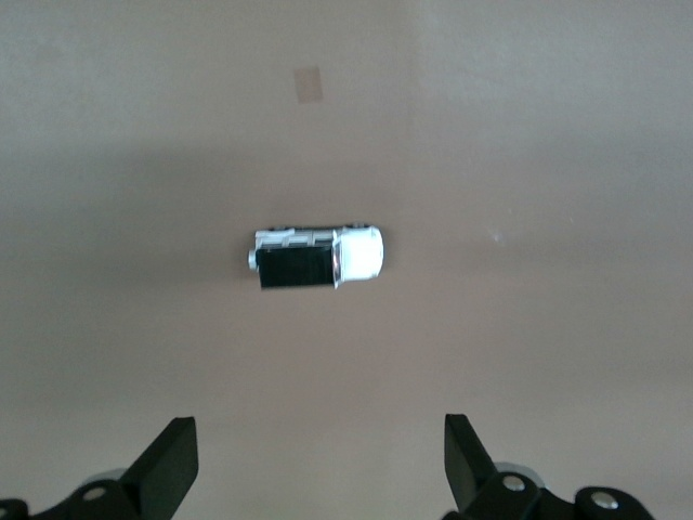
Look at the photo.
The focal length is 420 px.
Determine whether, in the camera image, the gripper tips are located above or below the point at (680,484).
above
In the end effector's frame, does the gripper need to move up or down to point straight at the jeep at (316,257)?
up
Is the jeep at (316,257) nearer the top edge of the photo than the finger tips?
yes
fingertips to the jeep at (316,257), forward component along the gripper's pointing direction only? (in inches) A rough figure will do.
9
